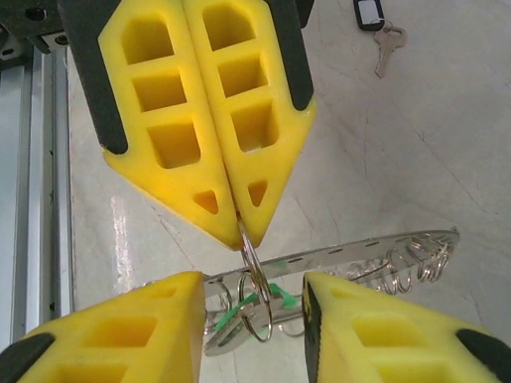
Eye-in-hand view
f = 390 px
- Does the black-headed key at pixel (x=377, y=24) appear somewhere other than left of the photo's centre?
- yes
- To put the black-headed key at pixel (x=377, y=24) at the image centre by turning the camera, should the camera turn left or right?
- right
